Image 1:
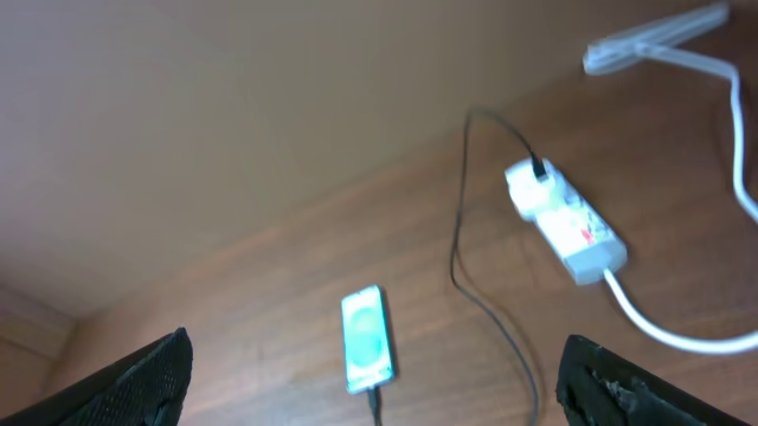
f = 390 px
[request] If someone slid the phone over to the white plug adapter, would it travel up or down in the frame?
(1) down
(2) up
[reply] (2) up
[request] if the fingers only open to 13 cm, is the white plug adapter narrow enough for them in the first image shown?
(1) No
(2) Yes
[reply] (2) Yes
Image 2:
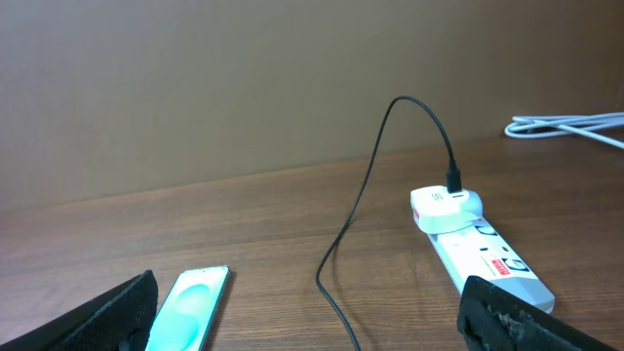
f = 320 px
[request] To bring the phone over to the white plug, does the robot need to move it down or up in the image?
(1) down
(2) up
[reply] (2) up
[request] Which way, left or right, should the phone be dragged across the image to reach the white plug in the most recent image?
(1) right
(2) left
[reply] (1) right
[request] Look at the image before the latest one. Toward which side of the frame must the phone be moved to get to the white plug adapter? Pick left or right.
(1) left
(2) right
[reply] (2) right
